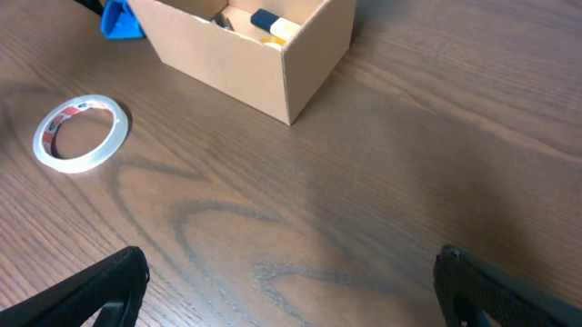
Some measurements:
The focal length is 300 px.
From the surface at (244, 289), how far is the surface at (315, 174), in mm? No need to be exact. From the surface at (244, 289) to the surface at (315, 174) it is 119 mm.
I'm trying to tell which is farther from the camera, the surface at (558, 59) or the surface at (379, 162). Of the surface at (558, 59) and the surface at (379, 162), the camera is farther from the surface at (558, 59).
Find the depth of the surface at (257, 35). In mm, please. No need to be exact. Measured from the camera, the surface at (257, 35) is 377 mm away.
